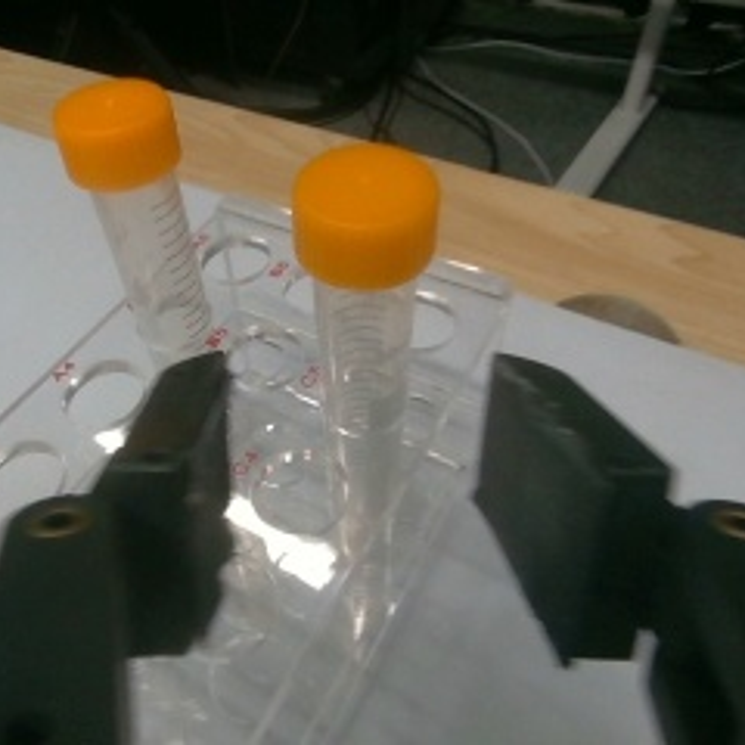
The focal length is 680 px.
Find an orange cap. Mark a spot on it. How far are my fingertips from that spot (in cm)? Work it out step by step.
Where the fingertips would meet: pixel (344, 411), depth: about 11.2 cm
Orange cap: pixel (367, 187), depth: about 9.3 cm
Forward = object depth - fingertip depth = 9.3 - 11.2 = -1.9 cm
Right of the fingertips: about 0.2 cm
Down from the fingertips: about -3.2 cm
Straight-line distance = sqrt(forward^2 + right^2 + down^2) = sqrt((-1.9)^2 + 0.2^2 + (-3.2)^2) = 3.7 cm
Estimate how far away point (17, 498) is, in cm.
12.7
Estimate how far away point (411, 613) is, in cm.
17.6
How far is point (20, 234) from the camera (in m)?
0.302
